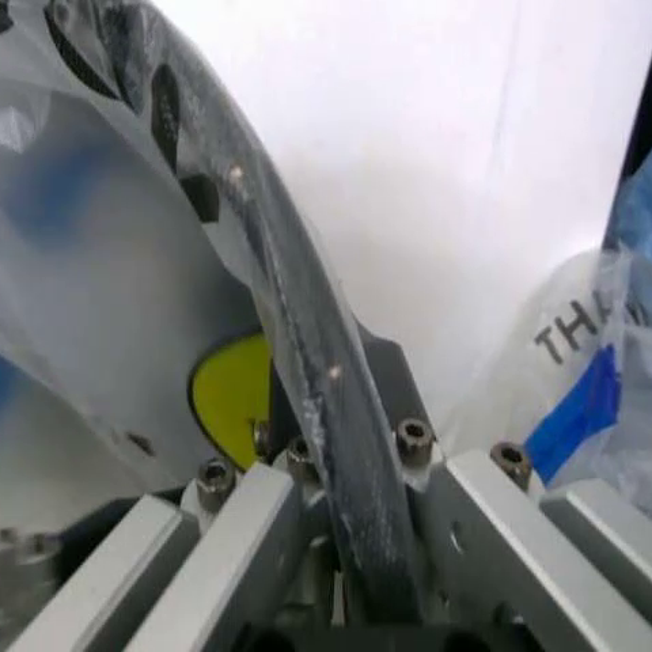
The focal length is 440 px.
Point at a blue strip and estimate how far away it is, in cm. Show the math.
Pixel: (587, 410)
Opposite edges: (561, 400), (599, 431)
Span in pixels = sqrt((599 - 561)^2 + (431 - 400)^2) = 49 px
True span: about 3.9 cm
Distance from the camera = focal length * true span / span in pixels = 440 * 3.9 / 49 = 35.0 cm
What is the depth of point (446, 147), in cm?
35.4
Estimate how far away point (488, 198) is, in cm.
37.6
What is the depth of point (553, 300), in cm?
40.7
